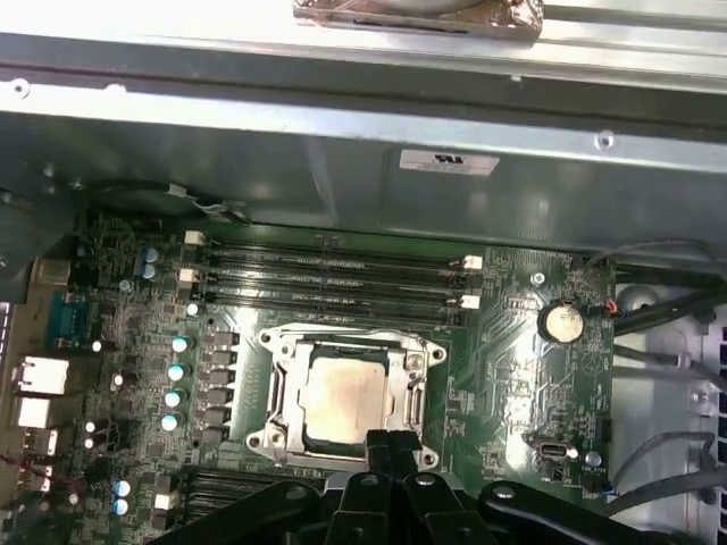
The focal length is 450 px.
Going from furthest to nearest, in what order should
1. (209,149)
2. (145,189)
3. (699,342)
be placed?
(699,342), (145,189), (209,149)

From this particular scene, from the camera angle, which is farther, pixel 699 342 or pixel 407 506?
pixel 699 342

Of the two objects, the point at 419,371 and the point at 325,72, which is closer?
the point at 325,72

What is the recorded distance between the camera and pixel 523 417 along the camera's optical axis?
245 millimetres

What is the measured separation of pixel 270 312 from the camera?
0.251 m

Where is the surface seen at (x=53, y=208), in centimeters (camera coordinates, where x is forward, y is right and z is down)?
(19.8, -13.7, -3.2)

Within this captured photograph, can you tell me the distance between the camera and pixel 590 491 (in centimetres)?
23.6

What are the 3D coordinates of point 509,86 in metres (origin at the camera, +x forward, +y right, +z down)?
(0.104, 0.034, -0.045)

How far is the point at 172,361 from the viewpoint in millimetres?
249

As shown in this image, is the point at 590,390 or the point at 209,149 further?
the point at 590,390

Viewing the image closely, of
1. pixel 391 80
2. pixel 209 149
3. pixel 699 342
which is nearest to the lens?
pixel 391 80

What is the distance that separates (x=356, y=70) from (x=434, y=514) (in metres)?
0.101

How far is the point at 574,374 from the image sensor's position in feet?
0.809

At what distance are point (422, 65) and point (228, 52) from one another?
0.046 m

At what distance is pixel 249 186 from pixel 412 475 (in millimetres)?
138

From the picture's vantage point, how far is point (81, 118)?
107 millimetres

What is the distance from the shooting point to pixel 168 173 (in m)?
0.193

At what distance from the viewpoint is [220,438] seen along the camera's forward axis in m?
0.239

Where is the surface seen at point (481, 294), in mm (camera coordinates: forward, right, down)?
(236, 63, 8)

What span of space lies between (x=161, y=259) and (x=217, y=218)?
4.0 centimetres

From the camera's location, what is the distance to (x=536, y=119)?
0.343 feet

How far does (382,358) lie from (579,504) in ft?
0.437

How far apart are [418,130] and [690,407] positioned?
257mm
